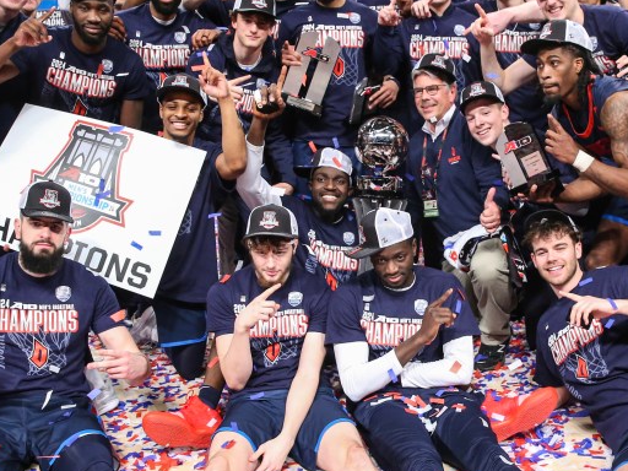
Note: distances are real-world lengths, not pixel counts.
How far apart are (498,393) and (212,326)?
5.46 ft

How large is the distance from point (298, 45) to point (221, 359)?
2.38 m

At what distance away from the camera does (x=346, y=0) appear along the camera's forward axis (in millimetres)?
5808

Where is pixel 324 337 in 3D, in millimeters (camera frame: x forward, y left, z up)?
(3984, -53, -495)

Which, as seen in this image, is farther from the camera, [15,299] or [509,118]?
[509,118]

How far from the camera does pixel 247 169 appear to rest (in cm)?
511

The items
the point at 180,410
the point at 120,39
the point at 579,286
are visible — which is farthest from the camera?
the point at 120,39

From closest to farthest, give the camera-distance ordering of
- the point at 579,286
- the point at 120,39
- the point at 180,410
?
the point at 579,286 → the point at 180,410 → the point at 120,39

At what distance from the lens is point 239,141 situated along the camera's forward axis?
4.86 meters

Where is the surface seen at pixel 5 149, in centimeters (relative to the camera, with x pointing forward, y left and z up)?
(525, 182, 51)

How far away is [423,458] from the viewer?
3.42 m

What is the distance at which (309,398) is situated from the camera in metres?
3.84

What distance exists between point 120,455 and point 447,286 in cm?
183

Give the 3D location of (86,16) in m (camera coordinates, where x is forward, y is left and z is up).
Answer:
(5.18, 1.33, 1.29)

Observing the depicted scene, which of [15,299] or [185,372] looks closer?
[15,299]

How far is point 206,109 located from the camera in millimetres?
5617

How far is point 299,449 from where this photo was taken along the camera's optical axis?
385cm

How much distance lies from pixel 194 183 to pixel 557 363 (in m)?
2.36

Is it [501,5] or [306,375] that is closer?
[306,375]

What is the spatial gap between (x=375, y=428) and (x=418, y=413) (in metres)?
0.22

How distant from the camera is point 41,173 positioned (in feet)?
16.9

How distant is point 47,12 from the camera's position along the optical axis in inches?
209

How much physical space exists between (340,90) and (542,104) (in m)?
1.33
